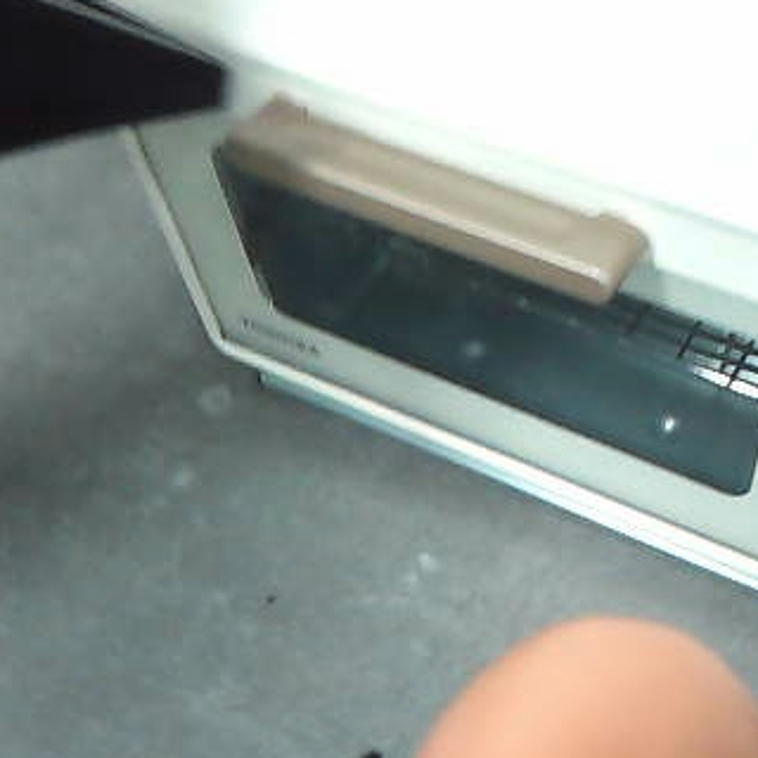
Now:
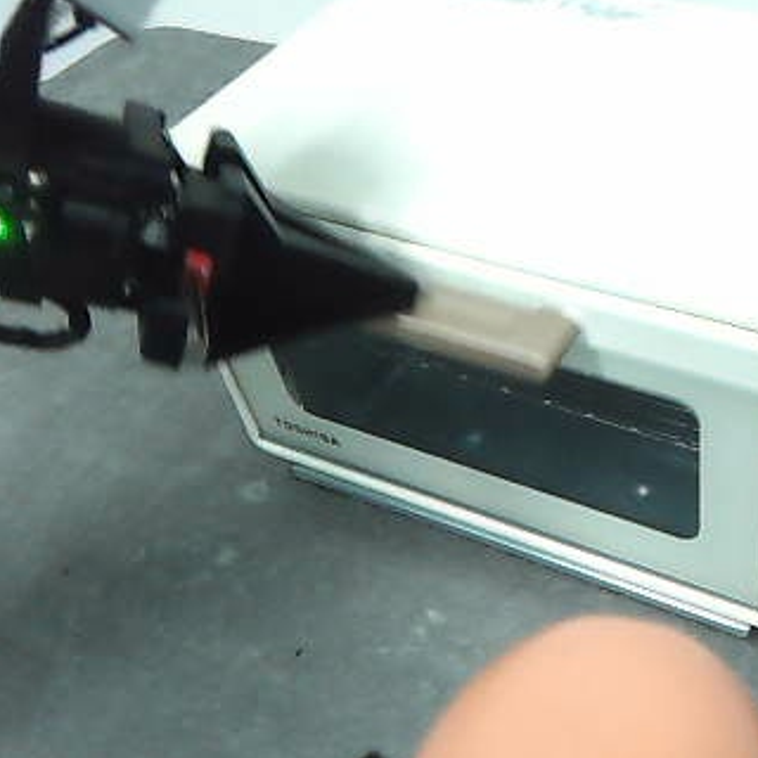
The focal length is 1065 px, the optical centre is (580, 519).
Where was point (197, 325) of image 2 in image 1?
moved
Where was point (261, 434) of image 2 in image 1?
[223, 335]
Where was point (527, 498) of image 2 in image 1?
[543, 434]
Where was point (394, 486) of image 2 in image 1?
[382, 408]
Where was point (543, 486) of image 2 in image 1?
[565, 421]
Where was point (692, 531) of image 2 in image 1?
[741, 488]
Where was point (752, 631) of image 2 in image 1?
out of view
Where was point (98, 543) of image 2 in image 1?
[31, 456]
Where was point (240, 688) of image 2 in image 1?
[204, 639]
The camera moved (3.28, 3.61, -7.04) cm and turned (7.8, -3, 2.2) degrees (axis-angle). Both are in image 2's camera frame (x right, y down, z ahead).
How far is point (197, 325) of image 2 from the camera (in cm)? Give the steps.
In image 1: it moved, so can't triangulate
Estimated depth ≈ 37.9 cm
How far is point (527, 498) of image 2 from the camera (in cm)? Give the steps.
In image 1: (543, 434)
Lens distortion: small
With the camera's turn undone = (543, 434) rotated by (-7.8, 3, -2.2) degrees = (598, 580)
Disparity in y = 580 - 498 = 82 px
Pixels from centre = 580 - 519 = 61 px
Depth = (focal length * move down - pixels from centre * move ahead) / disparity = (1065 * 3.61 - 61 * (-7.04)) / 82 = (3844.65 - (-429.44)) / 82 = 4274.09 / 82 = 52.1 cm
